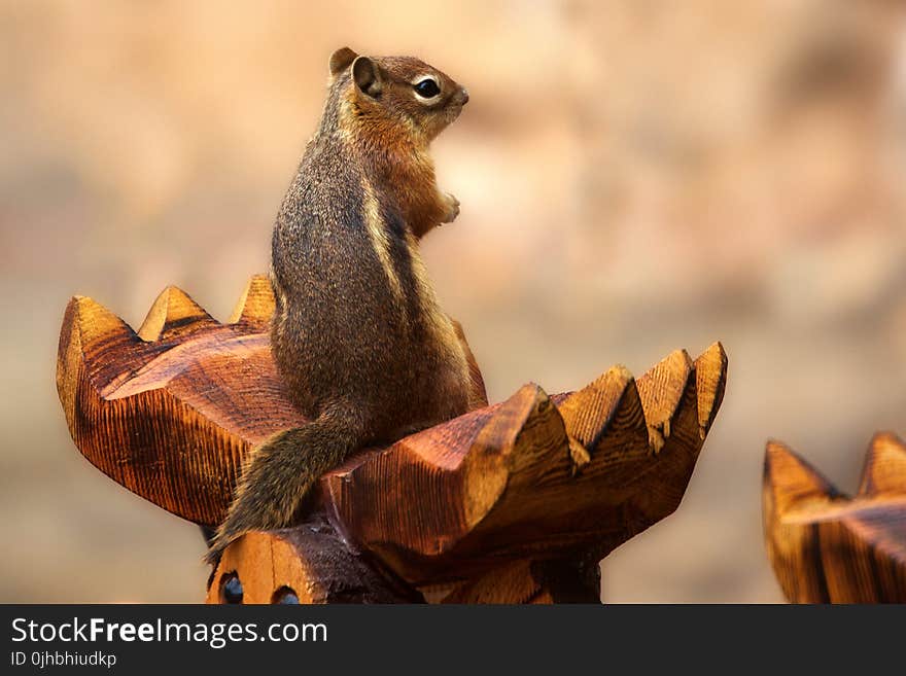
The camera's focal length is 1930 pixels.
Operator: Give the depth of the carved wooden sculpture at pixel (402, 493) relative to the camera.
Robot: about 0.615 metres
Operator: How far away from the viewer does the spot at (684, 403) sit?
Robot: about 0.634 metres
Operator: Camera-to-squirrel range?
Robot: about 0.700 metres
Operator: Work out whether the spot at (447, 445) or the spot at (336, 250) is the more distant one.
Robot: the spot at (336, 250)
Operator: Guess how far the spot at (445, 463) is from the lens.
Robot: about 0.598 metres
